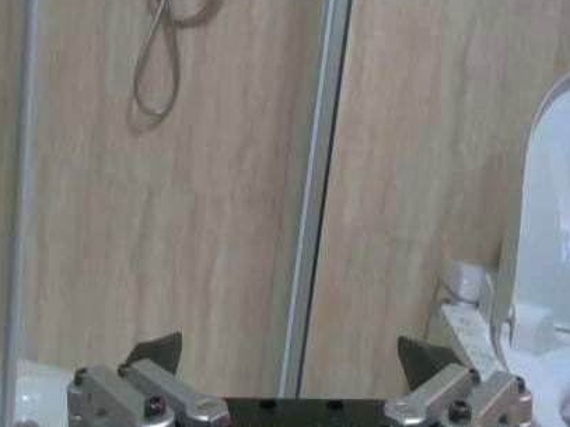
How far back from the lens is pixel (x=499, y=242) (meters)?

1.287

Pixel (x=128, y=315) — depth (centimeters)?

124.9

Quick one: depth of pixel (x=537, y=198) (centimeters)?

99.9

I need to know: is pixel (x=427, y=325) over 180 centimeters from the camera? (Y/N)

N

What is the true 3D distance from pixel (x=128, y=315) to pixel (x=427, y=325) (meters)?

0.831

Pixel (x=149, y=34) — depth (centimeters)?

118.8

